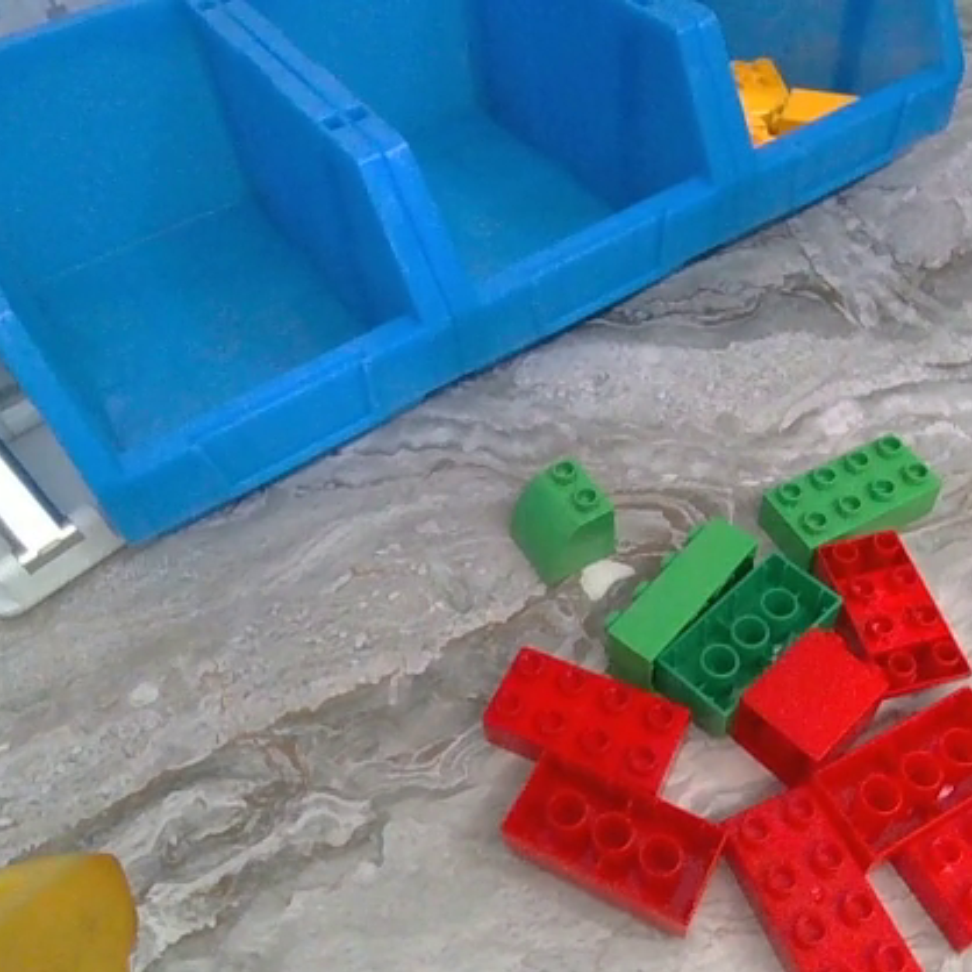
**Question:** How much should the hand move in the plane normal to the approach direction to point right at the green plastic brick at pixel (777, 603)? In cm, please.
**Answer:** Right 7.1 cm, then down 8.5 cm

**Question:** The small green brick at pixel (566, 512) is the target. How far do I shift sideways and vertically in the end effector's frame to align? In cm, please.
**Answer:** Left 0.5 cm, then down 6.1 cm

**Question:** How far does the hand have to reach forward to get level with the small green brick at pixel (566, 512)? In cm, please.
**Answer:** Around 25.0 cm

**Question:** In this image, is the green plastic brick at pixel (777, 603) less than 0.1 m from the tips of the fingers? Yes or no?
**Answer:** No

